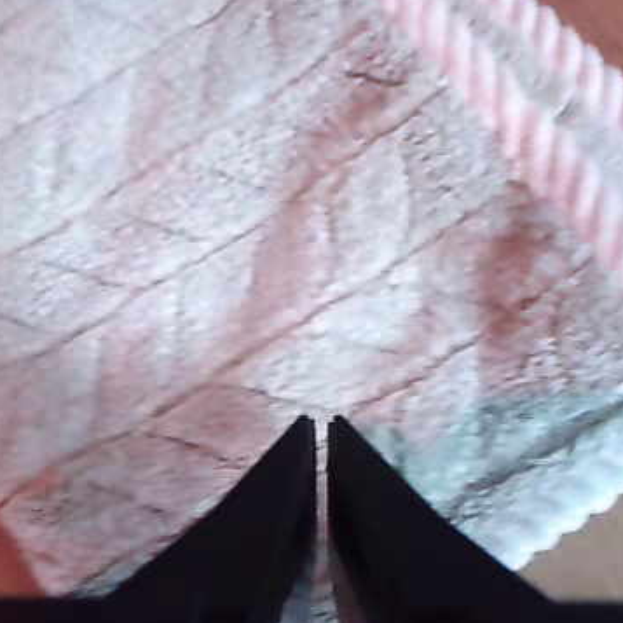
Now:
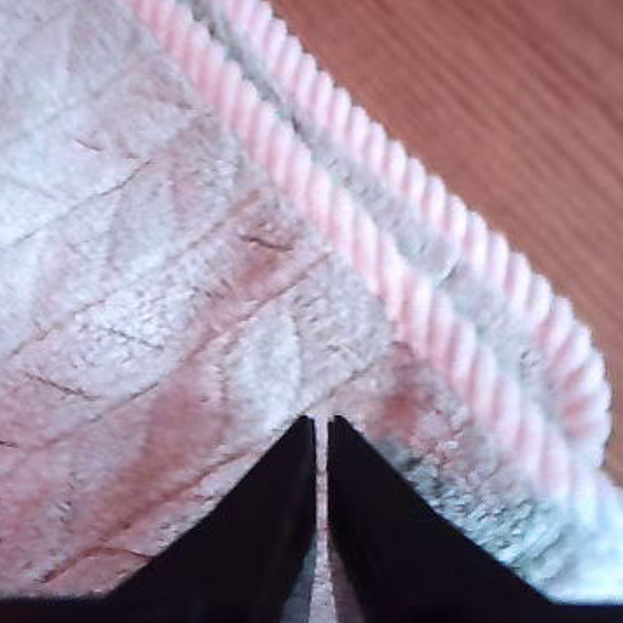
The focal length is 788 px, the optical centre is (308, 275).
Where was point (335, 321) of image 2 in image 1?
[450, 160]
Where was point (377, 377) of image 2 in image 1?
[490, 218]
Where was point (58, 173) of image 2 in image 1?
[147, 4]
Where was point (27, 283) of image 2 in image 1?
[120, 122]
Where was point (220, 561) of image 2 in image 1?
on the gripper
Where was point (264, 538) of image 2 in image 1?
on the gripper
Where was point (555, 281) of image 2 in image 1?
out of view
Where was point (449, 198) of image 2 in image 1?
[561, 29]
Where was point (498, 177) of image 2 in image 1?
[607, 10]
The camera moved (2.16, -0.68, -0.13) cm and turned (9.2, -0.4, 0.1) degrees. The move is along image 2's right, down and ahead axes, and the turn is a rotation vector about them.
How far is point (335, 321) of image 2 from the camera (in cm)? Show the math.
Match in image 1: (450, 160)
Lens distortion: small
With the camera's turn undone = (450, 160) rotated by (-9.2, 0.4, -0.1) degrees = (454, 287)
Disparity in x = 454 − 335 = 119 px
Pixels from centre = 454 − 308 = 146 px
Depth = (focal length × move right − pixels from centre × move ahead) ÷ disparity = (788 × 2.16 − 146 × (-0.13)) ÷ 119 = (1702.08 − (-18.98)) ÷ 119 = 1721.06 ÷ 119 = 14.5 cm
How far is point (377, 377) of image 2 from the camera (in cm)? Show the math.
Match in image 1: (490, 218)
Lens distortion: small
With the camera's turn undone = (490, 218) rotated by (-9.2, 0.4, -0.1) degrees = (496, 344)
Disparity in x = 496 − 377 = 119 px
Pixels from centre = 496 − 308 = 188 px
Depth = (focal length × move right − pixels from centre × move ahead) ÷ disparity = (788 × 2.16 − 188 × (-0.13)) ÷ 119 = (1702.08 − (-24.44)) ÷ 119 = 1726.52 ÷ 119 = 14.5 cm
